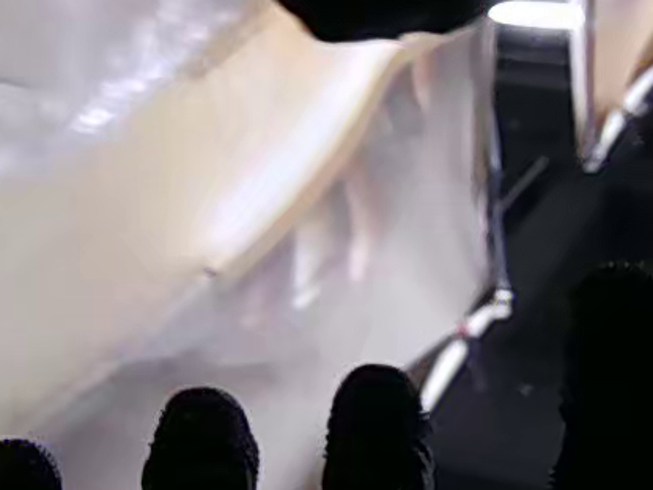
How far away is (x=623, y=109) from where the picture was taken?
1965 millimetres

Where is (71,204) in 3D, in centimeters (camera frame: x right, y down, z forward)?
(-16.4, -2.8, 57.6)

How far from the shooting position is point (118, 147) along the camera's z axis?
60.5 centimetres

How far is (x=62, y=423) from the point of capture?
0.614 m

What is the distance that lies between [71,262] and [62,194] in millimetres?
46

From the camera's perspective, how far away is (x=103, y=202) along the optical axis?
23.46 inches

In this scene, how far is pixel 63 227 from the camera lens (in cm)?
57.4

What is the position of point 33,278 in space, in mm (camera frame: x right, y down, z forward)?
(-182, 20, 559)

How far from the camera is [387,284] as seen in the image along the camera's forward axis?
1.010 meters

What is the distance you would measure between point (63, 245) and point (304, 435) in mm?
438

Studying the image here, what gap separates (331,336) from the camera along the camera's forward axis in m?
0.931

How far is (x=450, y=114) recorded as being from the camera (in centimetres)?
112.4

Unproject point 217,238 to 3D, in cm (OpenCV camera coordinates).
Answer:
(-8.6, -0.6, 70.7)

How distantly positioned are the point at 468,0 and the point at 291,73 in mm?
526

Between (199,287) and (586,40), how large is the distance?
4.117 ft

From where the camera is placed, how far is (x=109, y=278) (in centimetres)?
61.2

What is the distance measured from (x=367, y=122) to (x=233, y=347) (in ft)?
0.987
